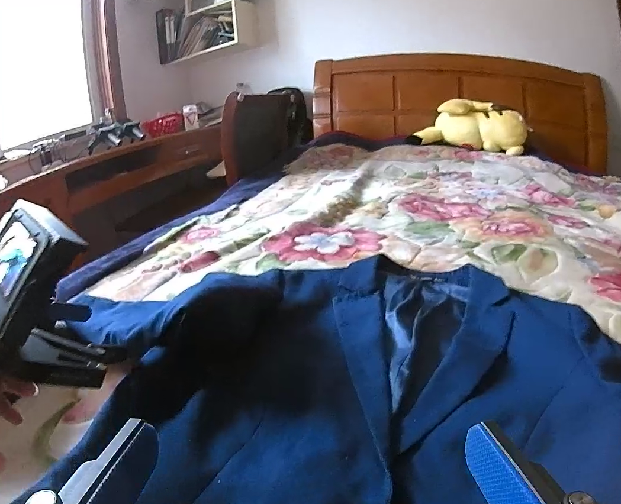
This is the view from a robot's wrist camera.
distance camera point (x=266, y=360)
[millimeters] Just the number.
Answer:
337
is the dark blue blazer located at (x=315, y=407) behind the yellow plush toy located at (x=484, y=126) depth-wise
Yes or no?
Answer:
no
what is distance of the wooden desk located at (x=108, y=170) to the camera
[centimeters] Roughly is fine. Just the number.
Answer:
125
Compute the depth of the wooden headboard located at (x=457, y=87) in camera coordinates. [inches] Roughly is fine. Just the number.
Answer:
58
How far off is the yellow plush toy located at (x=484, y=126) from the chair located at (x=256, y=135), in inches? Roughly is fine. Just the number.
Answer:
34
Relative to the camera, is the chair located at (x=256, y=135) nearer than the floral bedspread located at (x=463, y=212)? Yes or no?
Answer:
no
